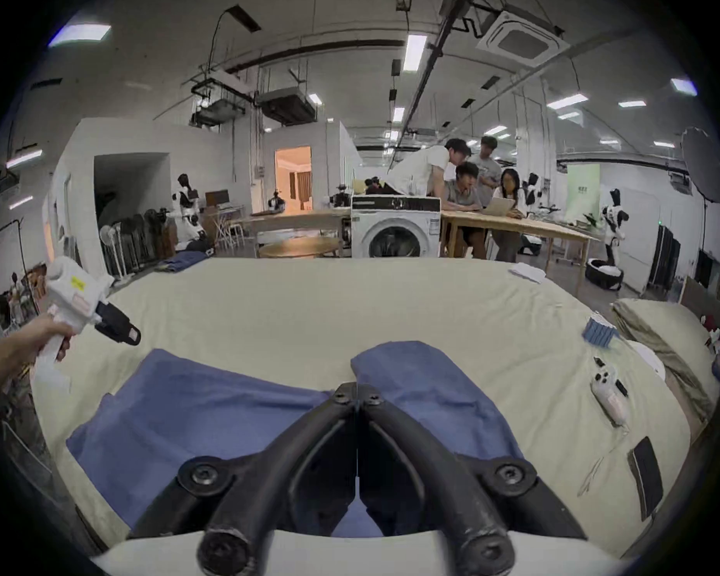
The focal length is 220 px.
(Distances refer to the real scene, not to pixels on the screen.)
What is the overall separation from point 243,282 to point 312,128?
20.674 ft

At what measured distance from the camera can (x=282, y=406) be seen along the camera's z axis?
0.271m

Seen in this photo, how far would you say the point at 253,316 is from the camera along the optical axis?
0.503m

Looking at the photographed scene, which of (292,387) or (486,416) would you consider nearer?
(486,416)

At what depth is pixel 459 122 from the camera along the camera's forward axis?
6351mm

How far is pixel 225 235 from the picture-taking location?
3.975 meters

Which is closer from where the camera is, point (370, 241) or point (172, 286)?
point (172, 286)

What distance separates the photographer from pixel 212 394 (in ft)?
0.879

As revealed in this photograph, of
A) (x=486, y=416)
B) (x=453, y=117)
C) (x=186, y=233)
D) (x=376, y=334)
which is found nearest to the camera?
(x=486, y=416)

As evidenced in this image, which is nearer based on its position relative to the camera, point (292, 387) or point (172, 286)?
point (292, 387)

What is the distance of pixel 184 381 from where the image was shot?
280 millimetres

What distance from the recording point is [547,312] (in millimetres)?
491

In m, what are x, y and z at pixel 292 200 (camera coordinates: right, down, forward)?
(-2.064, -2.704, 6.225)

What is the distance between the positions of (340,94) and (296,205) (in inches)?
179.98

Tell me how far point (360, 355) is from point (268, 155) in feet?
22.839

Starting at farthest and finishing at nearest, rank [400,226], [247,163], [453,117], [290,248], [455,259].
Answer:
[453,117] → [247,163] → [290,248] → [400,226] → [455,259]

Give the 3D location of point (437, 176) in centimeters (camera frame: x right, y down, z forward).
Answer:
(67.7, -97.3, 168.8)

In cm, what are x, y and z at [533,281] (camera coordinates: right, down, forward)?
(70.1, -2.6, 71.0)

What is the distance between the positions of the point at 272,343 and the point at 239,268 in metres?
0.610

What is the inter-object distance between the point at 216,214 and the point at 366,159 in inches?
228.63

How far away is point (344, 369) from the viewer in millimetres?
352

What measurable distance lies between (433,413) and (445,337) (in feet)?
0.646

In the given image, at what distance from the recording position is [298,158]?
5.670m
